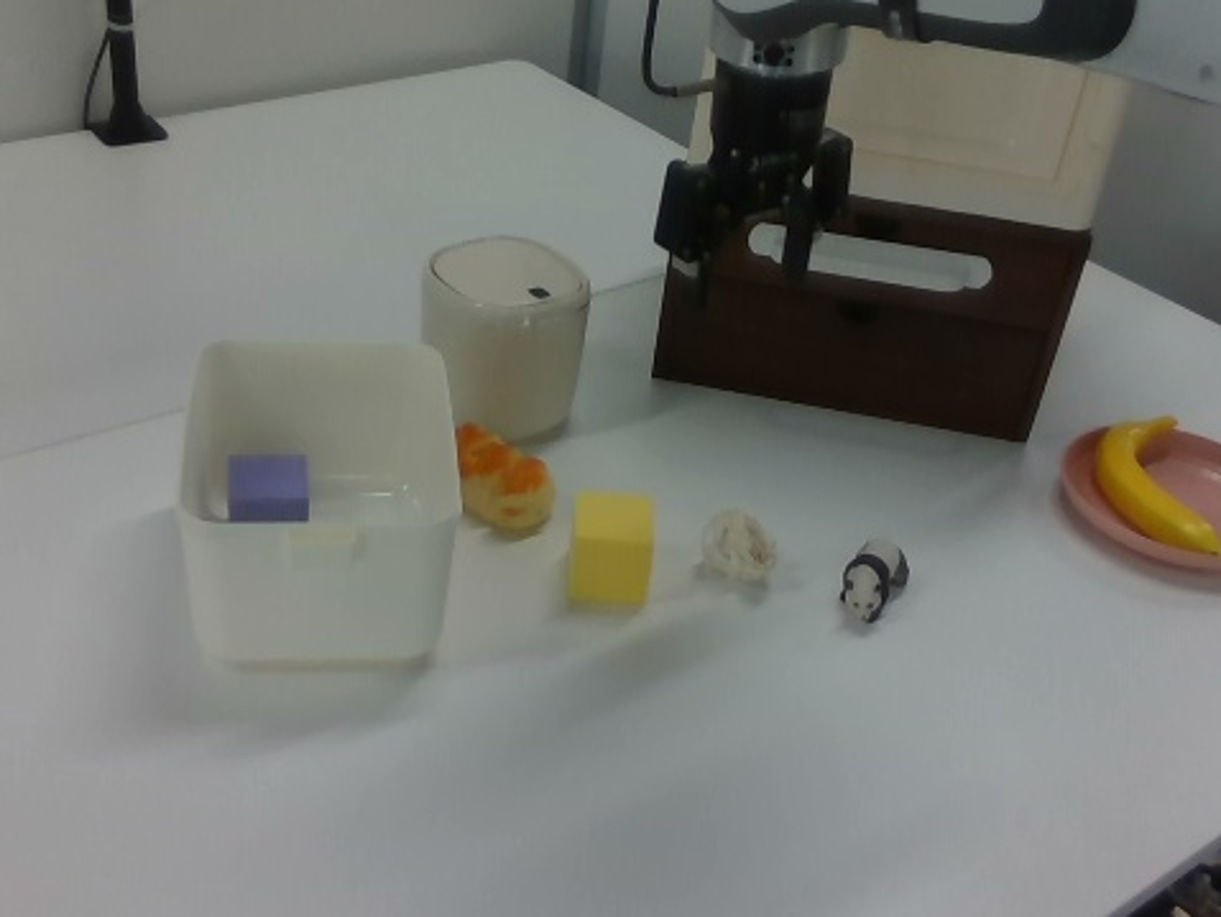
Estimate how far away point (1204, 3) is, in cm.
66.9
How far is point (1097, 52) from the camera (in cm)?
69.8
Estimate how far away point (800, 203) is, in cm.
103.9
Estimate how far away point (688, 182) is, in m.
0.985
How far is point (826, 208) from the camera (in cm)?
107.4
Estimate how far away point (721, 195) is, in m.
1.022
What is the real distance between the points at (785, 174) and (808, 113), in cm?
5.7
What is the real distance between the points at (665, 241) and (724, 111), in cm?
9.1
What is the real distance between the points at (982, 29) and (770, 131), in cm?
25.8
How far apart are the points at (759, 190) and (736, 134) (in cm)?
4.4
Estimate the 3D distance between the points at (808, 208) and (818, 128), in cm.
7.2
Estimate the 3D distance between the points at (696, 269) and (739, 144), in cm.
8.9
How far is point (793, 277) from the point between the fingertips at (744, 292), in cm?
4.3
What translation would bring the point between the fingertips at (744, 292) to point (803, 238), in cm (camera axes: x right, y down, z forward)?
4.1, -3.7, 0.0
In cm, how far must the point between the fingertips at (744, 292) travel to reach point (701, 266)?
6.0
